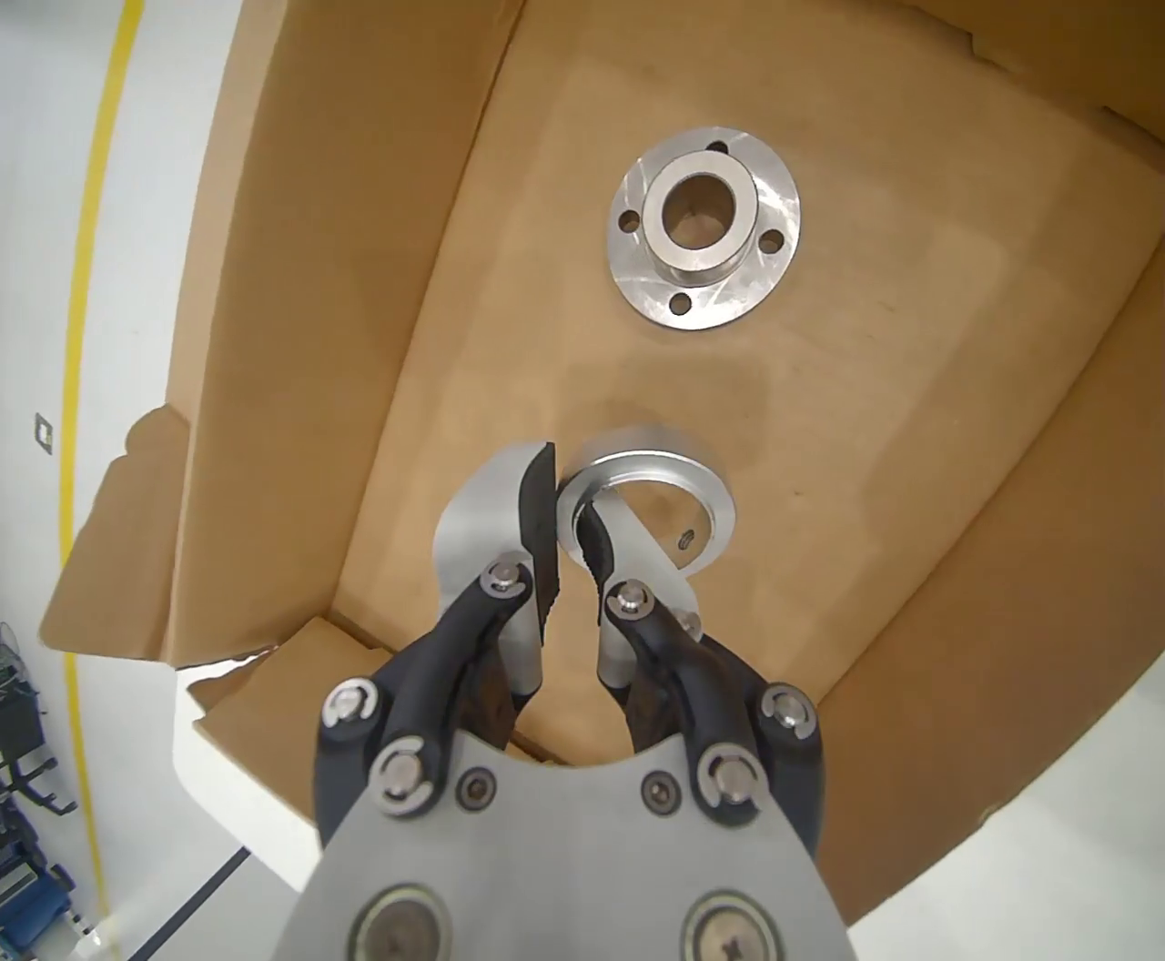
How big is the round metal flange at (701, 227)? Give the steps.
True span ≈ 5.5 cm
Edges: (619, 186), (785, 269)
Span in the image = √((785 - 619)² + (269 - 186)²) = 186 px
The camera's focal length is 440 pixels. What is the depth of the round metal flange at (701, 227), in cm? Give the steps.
Distance from the camera = focal length × true span / span in the image = 440 × 5.5 / 186 = 13.0 cm
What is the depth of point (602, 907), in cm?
4.8
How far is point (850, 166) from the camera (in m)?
0.12
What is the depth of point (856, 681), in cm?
14.3
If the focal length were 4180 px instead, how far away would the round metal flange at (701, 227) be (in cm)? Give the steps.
Distance from the camera = focal length × true span / span in the image = 4180 × 5.5 / 186 = 123.6 cm
